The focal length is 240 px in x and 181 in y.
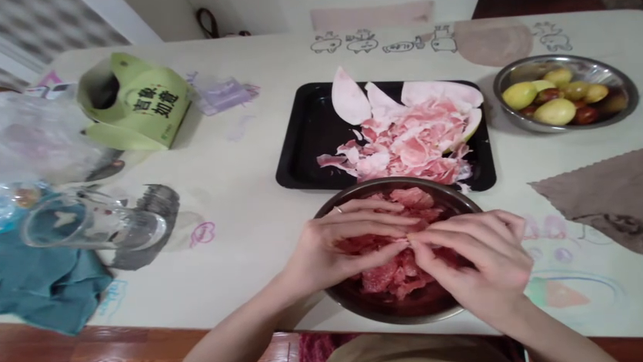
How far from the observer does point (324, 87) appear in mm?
475

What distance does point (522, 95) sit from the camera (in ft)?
1.14

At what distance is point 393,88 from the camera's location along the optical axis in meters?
0.50

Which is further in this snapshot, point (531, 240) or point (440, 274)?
point (531, 240)

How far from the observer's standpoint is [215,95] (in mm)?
547

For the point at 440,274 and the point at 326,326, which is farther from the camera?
the point at 326,326

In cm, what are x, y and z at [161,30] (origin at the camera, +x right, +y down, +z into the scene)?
(-56.8, -71.9, 108.9)

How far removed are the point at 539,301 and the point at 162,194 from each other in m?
0.61

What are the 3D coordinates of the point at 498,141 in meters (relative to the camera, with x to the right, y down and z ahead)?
(0.295, -0.087, 0.372)

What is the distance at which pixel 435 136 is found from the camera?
1.118ft

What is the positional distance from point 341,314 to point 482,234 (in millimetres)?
242

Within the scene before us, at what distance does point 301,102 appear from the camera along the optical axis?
474 millimetres

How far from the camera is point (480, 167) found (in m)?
0.33

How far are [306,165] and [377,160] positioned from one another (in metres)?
0.12

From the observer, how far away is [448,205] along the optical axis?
0.948ft

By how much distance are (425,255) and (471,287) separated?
0.05 m

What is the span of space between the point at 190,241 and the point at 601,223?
23.85 inches

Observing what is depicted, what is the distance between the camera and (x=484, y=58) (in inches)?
18.91

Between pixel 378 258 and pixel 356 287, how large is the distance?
0.11 m

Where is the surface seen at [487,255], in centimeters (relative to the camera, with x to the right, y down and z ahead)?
(11.8, 7.0, 14.9)
